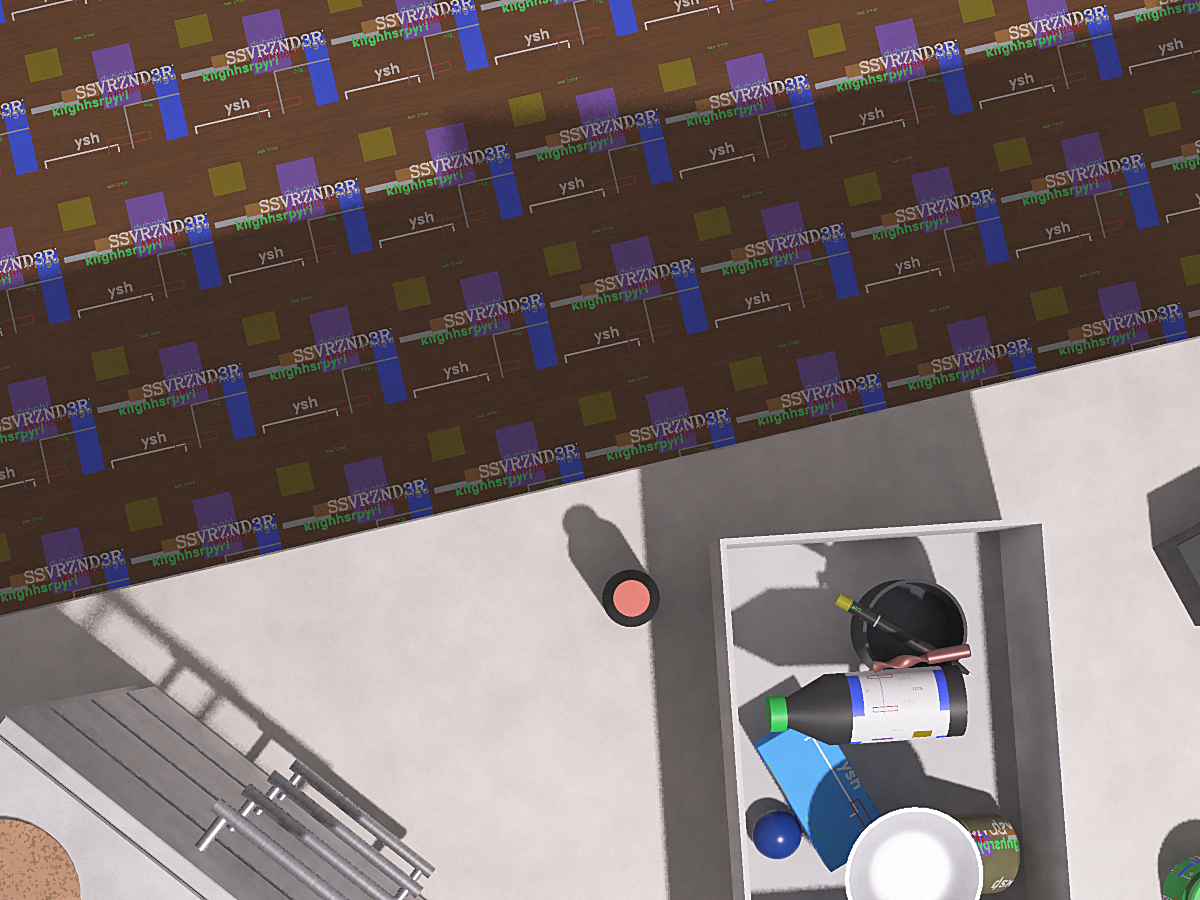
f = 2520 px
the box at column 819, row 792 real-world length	0.1 m
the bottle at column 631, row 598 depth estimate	2.1 m
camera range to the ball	2.2 m
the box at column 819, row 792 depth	2.1 m
